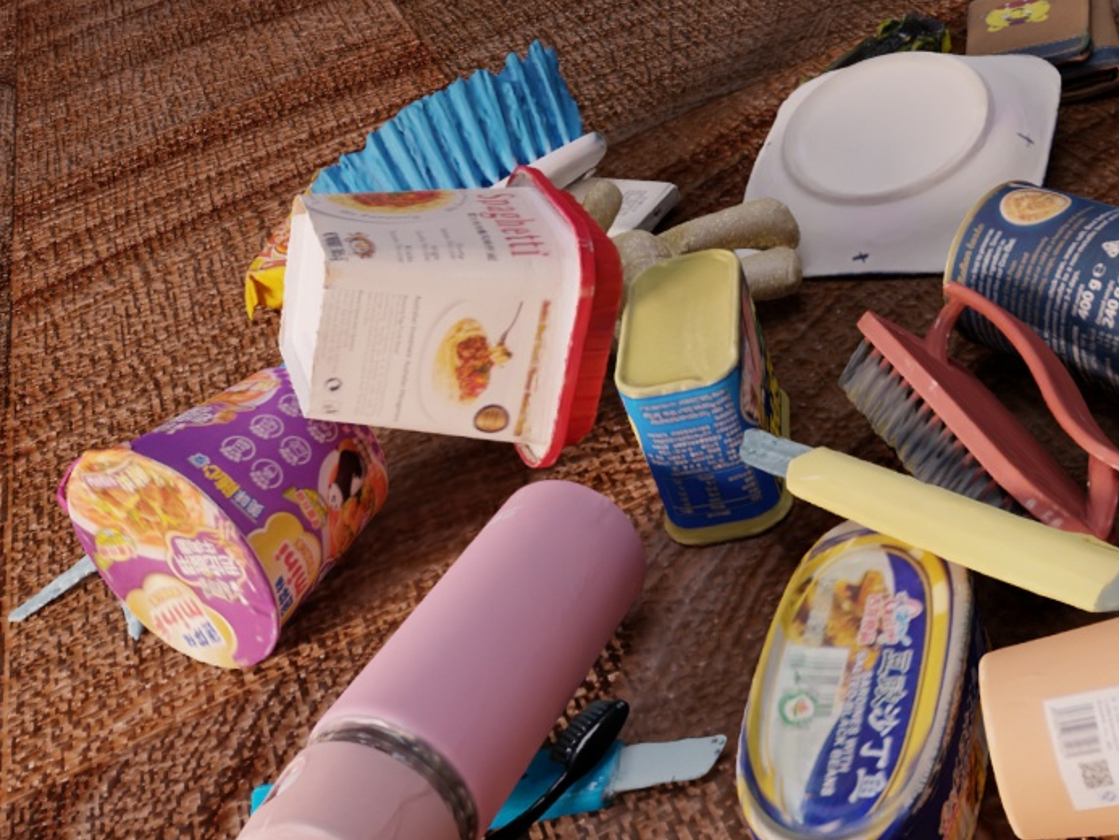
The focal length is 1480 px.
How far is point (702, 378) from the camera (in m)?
0.606
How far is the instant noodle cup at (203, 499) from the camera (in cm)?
65.0
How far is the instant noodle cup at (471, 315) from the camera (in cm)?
64.8
